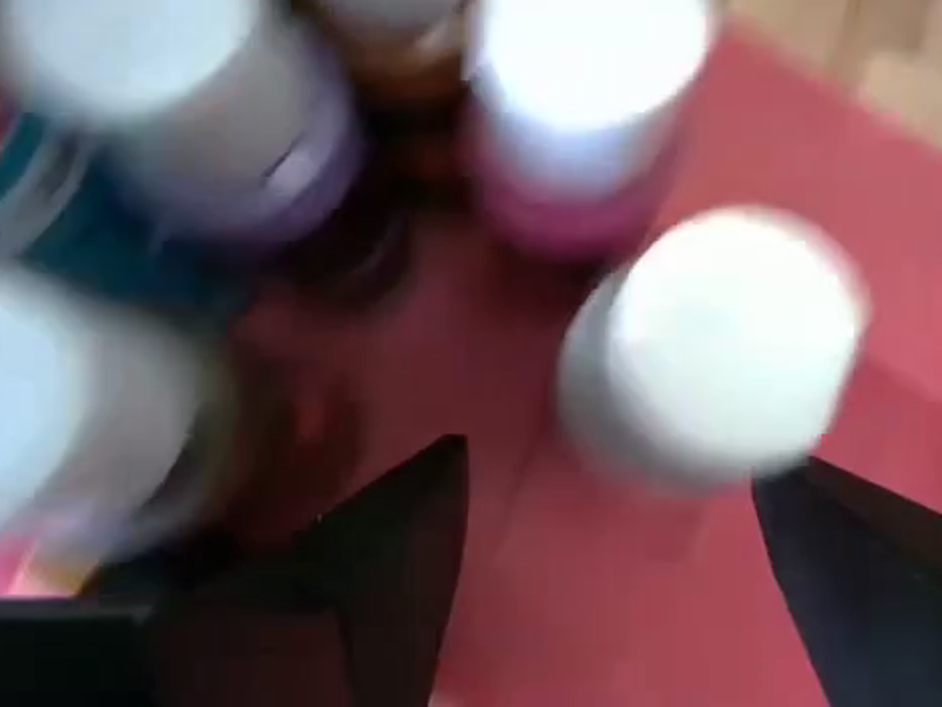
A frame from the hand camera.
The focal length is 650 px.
> sideways and vertical correction to aim the gripper at the white-capped paint bottle at pixel (716, 332)?
right by 0.6 centimetres, up by 3.5 centimetres
> How far does the camera sit from the white-capped paint bottle at pixel (716, 332)?
6.4 centimetres
